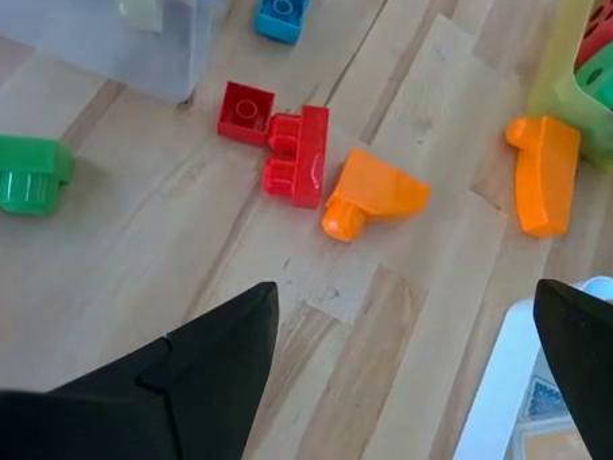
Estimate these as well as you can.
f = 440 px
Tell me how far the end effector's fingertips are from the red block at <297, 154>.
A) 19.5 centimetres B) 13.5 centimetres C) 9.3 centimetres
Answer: A
